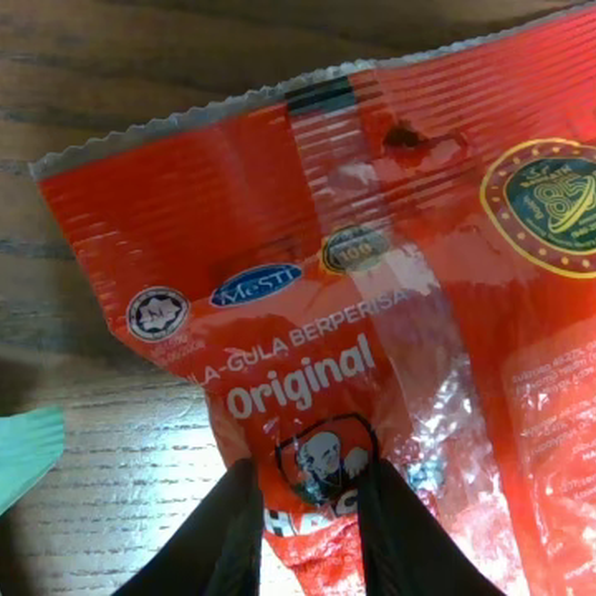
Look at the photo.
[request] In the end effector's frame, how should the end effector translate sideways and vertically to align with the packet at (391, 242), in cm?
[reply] 1.5 right / 4.2 up
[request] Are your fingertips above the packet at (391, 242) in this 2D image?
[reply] no
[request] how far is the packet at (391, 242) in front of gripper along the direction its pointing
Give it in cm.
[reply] 1.2
